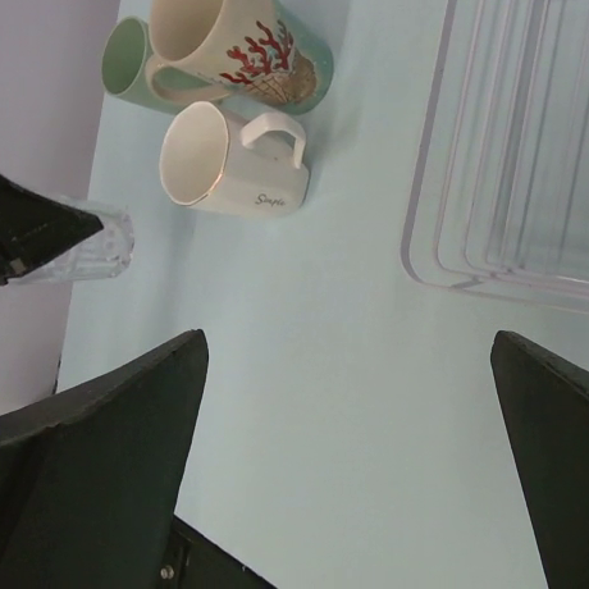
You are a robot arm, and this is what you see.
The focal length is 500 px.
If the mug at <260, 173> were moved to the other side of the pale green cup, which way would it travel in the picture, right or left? left
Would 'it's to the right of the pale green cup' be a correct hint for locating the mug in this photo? yes
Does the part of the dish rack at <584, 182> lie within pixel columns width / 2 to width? yes
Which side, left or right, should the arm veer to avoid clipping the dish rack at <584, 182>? left
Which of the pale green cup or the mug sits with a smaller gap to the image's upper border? the pale green cup
